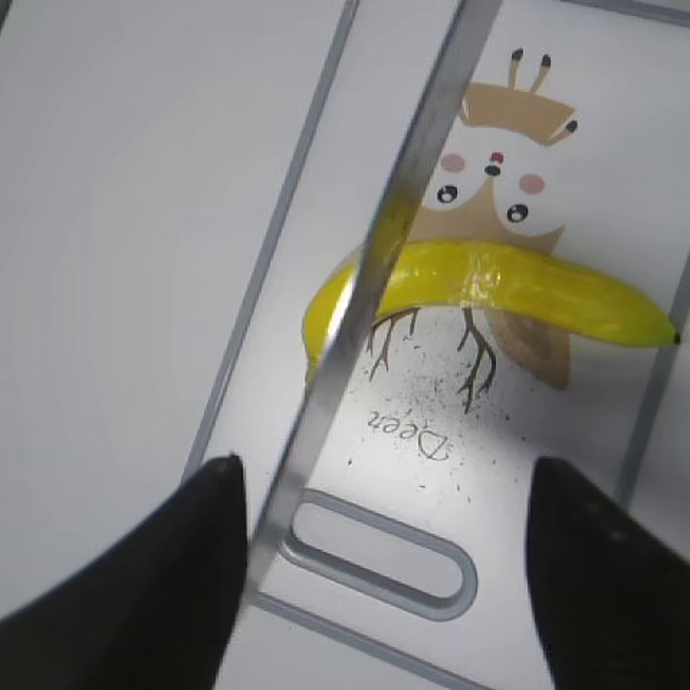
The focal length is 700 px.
the banana located at 555,291 left/right of gripper: Right
fingertip plane to the banana located at 555,291: 21.8 cm
